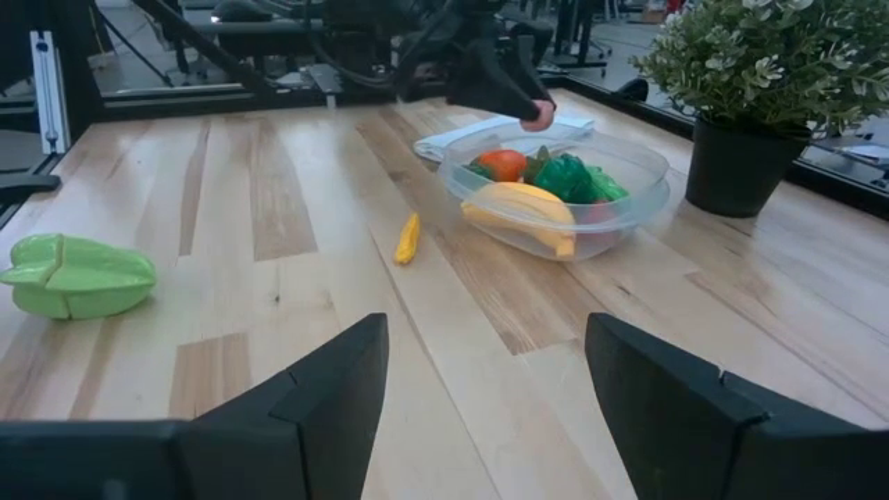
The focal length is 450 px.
In the photo, do the fingertips sit to the right or to the left of the pepper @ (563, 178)?
[A] left
[B] right
[A] left
In this image, should the gripper shift left or right to widen the gap between itself and the banana?
[A] right
[B] left
[B] left
moving the gripper 60 cm forward: do the fingertips end up short of the pepper?
[A] Yes
[B] No
[B] No
